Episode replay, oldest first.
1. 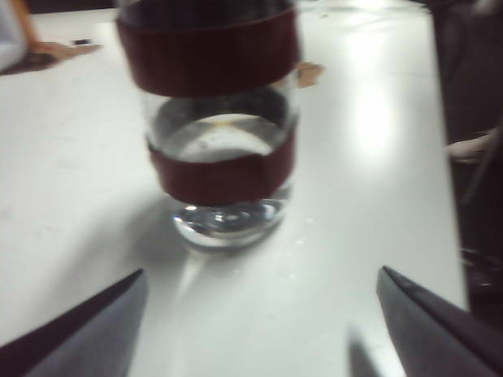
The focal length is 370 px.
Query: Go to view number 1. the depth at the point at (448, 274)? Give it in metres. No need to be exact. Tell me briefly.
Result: The depth is 0.16 m.
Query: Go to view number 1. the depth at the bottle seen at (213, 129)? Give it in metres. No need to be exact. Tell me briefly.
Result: I'd estimate 0.13 m.
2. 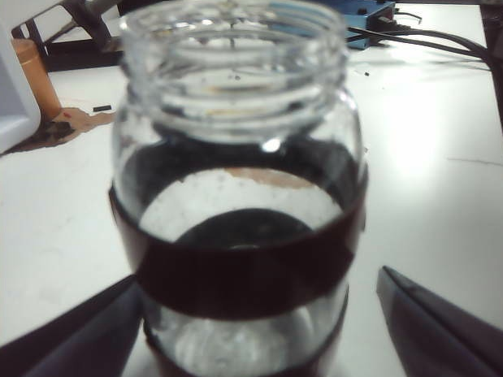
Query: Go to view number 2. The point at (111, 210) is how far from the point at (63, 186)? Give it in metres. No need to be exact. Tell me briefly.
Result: About 0.06 m.
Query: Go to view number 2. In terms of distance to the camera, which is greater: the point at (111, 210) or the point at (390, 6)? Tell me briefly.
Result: The farther one is the point at (390, 6).
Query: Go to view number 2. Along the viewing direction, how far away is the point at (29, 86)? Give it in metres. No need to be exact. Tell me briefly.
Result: Its depth is about 0.32 m.
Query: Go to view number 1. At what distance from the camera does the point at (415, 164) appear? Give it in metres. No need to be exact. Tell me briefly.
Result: It's 0.22 m away.
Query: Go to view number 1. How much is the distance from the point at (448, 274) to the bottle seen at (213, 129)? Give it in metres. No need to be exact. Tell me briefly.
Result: They're about 0.12 m apart.
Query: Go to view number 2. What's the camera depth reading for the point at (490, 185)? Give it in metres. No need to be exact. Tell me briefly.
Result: 0.24 m.
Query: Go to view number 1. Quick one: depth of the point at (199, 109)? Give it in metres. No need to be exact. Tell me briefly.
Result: It's about 0.13 m away.
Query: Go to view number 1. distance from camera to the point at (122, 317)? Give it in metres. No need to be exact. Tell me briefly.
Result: 0.09 m.
